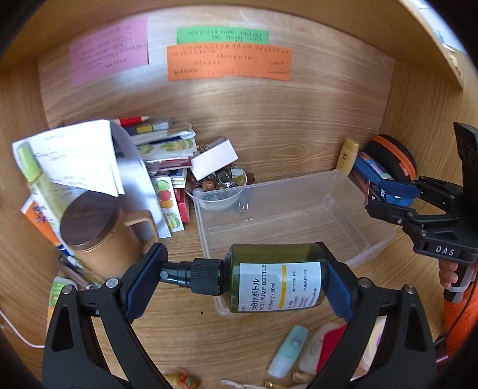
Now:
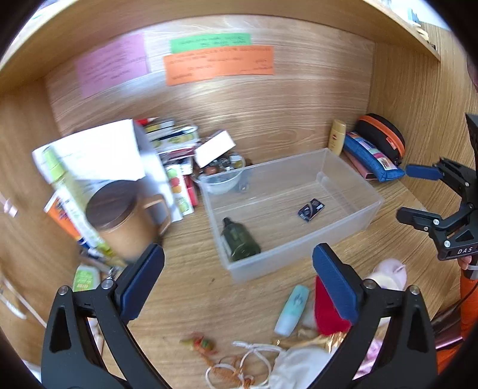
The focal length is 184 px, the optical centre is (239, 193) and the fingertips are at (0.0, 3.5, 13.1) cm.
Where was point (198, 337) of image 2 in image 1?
[183, 373]
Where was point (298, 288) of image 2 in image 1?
[296, 328]
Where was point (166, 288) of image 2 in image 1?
[150, 315]
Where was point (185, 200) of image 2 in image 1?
[175, 216]
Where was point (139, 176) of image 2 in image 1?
[117, 192]
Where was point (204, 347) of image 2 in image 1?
[189, 385]
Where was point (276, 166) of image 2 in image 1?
[281, 186]
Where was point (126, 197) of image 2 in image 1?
[105, 211]
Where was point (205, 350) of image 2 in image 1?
[191, 387]
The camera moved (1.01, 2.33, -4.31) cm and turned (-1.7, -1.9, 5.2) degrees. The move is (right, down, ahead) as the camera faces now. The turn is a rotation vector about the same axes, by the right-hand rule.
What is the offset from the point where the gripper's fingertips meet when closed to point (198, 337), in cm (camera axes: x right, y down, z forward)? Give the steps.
In image 1: (183, 373)
Lens distortion: too large to triangulate
Depth by eye ≈ 17.5 cm
Right of the camera ≈ -5.1 cm
Down from the camera ≈ 18.0 cm
Offset = (right, down, depth) − fingertips = (-5.1, 18.0, 17.5) − (0.0, 3.5, 13.1) = (-5.1, 14.5, 4.4) cm
Is that point where the fingertips would close? no
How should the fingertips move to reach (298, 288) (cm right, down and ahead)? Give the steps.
In image 1: (296, 328)
Lens distortion: too large to triangulate
Depth by eye ≈ 21.2 cm
Right of the camera ≈ 7.7 cm
Down from the camera ≈ 12.5 cm
Offset = (right, down, depth) − fingertips = (7.7, 12.5, 21.2) − (0.0, 3.5, 13.1) = (7.7, 9.0, 8.1) cm
Is that point where the fingertips would close? no
